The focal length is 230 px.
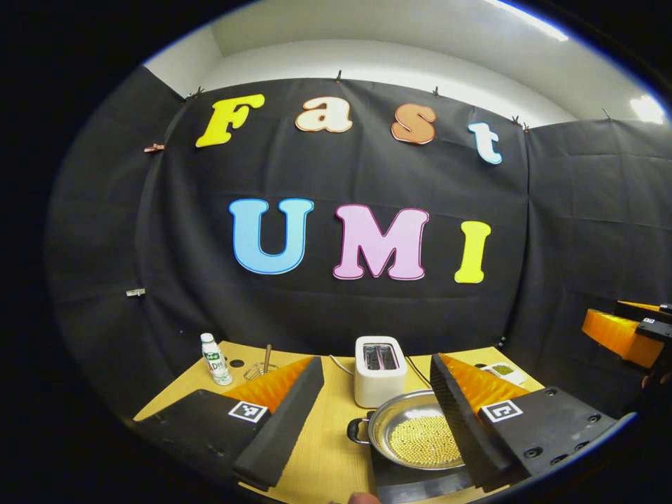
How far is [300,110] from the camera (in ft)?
2.673

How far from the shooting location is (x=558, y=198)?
648mm

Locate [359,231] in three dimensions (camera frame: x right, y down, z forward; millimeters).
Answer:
(88, -90, 849)

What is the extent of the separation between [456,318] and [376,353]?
1.766 ft

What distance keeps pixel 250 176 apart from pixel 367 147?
19.54 inches

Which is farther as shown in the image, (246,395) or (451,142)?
(451,142)

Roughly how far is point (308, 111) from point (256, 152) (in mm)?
306

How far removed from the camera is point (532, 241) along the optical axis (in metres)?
0.790

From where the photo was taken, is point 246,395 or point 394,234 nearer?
point 246,395

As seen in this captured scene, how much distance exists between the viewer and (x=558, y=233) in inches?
25.82

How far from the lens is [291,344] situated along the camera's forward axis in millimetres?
893

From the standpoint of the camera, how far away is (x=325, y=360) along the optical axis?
29.47 inches

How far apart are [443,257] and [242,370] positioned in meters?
0.922

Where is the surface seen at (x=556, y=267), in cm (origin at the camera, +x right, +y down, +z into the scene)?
(99.9, 7.4, 65.1)

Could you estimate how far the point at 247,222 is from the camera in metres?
0.853

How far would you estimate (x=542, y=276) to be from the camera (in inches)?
28.14

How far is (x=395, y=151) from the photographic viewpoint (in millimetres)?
818

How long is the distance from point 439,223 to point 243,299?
0.891 meters

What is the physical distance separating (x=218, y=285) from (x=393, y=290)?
735mm

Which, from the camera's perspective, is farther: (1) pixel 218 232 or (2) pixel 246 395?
(1) pixel 218 232

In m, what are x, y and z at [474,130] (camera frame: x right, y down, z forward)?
(0.640, -0.691, 0.785)
